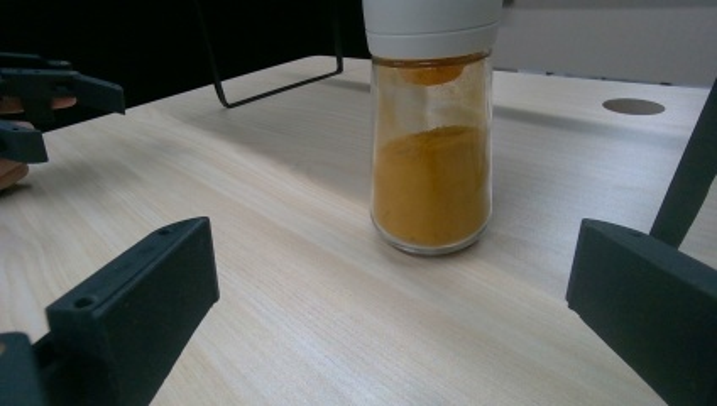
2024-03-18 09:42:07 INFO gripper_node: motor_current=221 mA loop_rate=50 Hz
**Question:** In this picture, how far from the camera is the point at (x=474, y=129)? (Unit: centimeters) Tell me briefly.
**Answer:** The camera depth at the point at (x=474, y=129) is 21.9 centimetres.

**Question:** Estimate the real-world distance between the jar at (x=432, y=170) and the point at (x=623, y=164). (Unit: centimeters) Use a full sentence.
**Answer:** A straight line from the jar at (x=432, y=170) to the point at (x=623, y=164) would be 22.8 centimetres long.

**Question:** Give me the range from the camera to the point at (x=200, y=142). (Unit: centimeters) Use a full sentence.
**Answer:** In this image, the depth of the point at (x=200, y=142) is roughly 47.3 centimetres.

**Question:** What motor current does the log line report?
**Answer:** 221 mA

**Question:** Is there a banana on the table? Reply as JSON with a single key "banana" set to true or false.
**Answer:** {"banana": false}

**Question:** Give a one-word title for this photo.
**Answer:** Tabletop

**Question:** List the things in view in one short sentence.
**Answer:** A glass jar of yellow-brown powder with a white lid, a pale wood-grain table, dark gripper jaws, a thin black wire frame and part of another dark gripper are in view.

